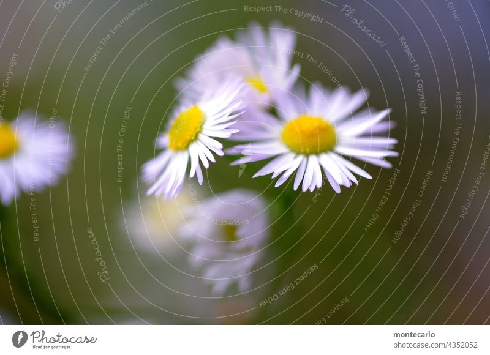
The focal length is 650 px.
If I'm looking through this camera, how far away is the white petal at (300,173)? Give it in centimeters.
7.7
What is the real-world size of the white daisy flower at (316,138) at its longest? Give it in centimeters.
2.1
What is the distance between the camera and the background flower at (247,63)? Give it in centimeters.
8.9
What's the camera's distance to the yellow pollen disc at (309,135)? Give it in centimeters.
8.0
